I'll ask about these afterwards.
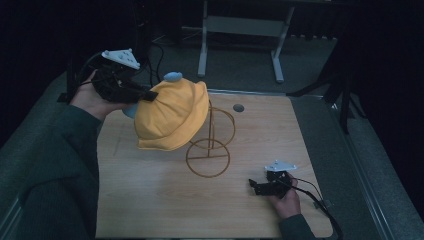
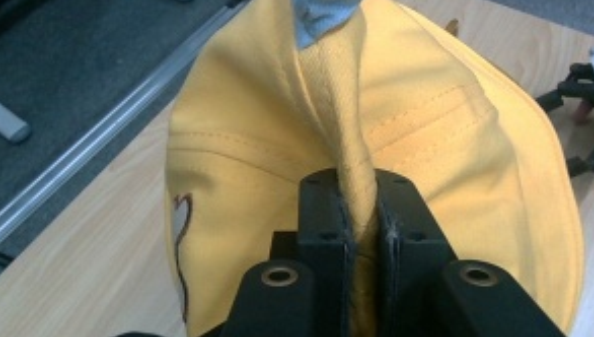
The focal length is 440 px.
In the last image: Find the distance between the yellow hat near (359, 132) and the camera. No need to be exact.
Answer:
Estimated at 4 in.
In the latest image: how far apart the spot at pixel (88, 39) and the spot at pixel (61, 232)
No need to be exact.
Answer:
My estimate is 51 in.
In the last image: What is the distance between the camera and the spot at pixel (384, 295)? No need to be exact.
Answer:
The camera is 3 in from the spot at pixel (384, 295).
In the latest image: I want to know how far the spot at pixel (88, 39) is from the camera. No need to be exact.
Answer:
The depth is 63 in.
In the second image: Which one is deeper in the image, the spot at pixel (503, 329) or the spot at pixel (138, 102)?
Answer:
That would be the spot at pixel (138, 102).
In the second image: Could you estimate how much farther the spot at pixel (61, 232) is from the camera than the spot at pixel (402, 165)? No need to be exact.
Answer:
14 in farther.
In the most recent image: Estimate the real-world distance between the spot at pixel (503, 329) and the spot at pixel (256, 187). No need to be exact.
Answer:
Just about 4 in.
